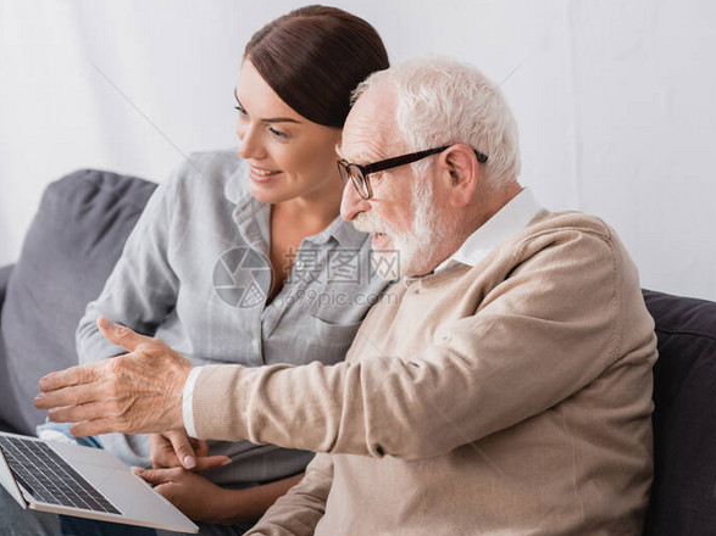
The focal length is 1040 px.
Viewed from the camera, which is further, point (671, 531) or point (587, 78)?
point (587, 78)

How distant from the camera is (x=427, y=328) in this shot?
4.13 feet

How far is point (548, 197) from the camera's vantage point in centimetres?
177

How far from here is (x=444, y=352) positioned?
1.11 m

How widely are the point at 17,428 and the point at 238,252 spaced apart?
75 cm

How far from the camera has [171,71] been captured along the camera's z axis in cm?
234

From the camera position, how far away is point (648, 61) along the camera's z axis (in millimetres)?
1601

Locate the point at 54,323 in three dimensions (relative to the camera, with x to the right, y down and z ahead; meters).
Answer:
(-0.60, 0.11, 2.02)

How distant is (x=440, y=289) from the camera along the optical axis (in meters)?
1.30

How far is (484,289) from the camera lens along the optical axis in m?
1.20

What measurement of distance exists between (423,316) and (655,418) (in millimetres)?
315

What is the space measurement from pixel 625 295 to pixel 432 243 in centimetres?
24

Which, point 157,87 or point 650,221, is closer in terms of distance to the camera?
point 650,221

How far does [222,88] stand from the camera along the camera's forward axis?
225 centimetres

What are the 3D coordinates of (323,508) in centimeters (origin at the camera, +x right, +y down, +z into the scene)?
(-5, 33, 143)

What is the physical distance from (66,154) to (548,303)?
1.85 metres

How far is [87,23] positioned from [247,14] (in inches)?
21.5

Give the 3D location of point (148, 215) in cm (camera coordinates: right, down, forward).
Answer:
(-35, -9, 173)

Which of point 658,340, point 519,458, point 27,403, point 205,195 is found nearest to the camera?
point 519,458

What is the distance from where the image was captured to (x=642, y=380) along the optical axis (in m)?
1.22

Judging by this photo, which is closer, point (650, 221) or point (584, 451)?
point (584, 451)

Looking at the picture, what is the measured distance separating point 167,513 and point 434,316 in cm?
46

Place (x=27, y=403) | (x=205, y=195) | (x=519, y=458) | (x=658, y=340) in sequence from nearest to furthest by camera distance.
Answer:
(x=519, y=458) → (x=658, y=340) → (x=205, y=195) → (x=27, y=403)
